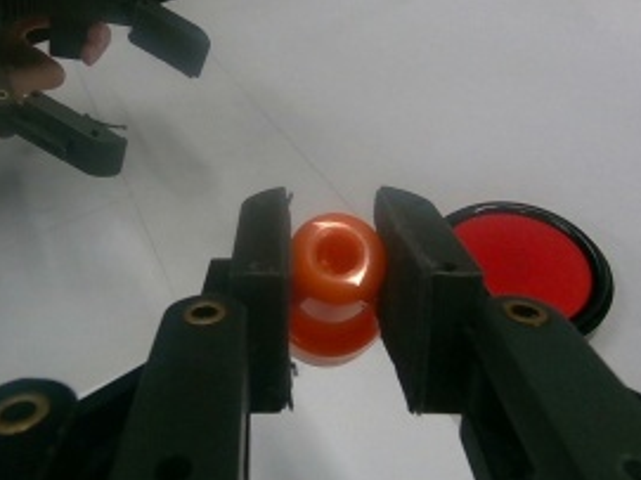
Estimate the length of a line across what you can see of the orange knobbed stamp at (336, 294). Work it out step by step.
Physical size: about 2.9 cm
Endpoints: (334, 363), (339, 214)
Size in the image = sqrt((339 - 334)^2 + (363 - 214)^2) = 149 px
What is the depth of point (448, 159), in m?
0.260
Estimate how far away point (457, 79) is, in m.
0.309
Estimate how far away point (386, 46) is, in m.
0.349
